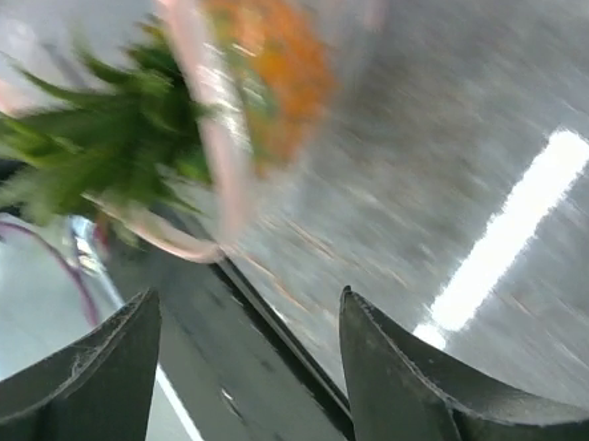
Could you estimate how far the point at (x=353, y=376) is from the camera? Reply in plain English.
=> The camera is 13 centimetres from the point at (x=353, y=376).
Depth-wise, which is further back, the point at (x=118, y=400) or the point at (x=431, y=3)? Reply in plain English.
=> I think the point at (x=431, y=3).
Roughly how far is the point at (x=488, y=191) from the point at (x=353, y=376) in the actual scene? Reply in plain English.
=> roughly 18 centimetres
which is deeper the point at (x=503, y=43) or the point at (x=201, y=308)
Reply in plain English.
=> The point at (x=201, y=308) is farther.
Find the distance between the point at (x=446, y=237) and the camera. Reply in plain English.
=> Roughly 29 centimetres from the viewpoint.
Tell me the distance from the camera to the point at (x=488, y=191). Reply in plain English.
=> I'd estimate 27 centimetres.
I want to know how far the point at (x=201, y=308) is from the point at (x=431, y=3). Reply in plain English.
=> roughly 28 centimetres
